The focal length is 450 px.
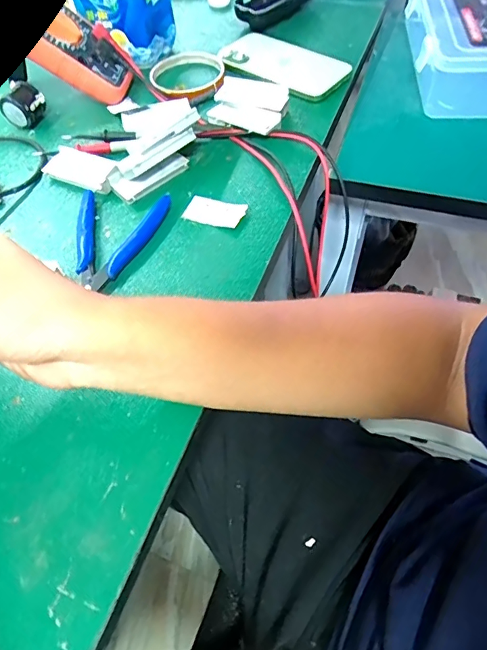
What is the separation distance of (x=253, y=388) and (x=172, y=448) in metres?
0.064

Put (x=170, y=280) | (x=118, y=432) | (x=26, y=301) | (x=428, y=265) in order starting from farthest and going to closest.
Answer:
(x=428, y=265) → (x=170, y=280) → (x=118, y=432) → (x=26, y=301)

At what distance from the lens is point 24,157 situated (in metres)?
0.453

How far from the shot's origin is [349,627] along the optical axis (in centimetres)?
36.0

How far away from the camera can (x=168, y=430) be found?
11.22 inches

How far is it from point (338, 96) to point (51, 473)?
435 millimetres

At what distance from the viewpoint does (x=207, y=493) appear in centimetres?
49.5

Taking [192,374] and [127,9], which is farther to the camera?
[127,9]

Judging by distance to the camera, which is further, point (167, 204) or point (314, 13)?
point (314, 13)

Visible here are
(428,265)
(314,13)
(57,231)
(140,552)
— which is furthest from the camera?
(428,265)

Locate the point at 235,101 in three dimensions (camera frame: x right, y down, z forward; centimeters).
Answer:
(-0.8, -22.7, 45.8)

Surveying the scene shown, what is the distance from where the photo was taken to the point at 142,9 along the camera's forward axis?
1.575 ft

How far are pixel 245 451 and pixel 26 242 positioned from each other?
0.953ft

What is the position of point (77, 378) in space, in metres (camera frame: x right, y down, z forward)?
(-0.091, 0.029, 0.247)

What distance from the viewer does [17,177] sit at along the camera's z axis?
438 millimetres

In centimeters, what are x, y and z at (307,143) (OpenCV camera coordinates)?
(6.0, -17.1, 42.4)

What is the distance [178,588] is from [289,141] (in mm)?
862

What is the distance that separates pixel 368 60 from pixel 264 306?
414mm

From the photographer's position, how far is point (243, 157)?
16.96 inches

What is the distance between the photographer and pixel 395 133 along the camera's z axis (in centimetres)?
48.5

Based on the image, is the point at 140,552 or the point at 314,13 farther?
the point at 314,13

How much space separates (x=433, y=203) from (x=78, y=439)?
35.5 centimetres

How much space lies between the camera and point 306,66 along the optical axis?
49.7 centimetres
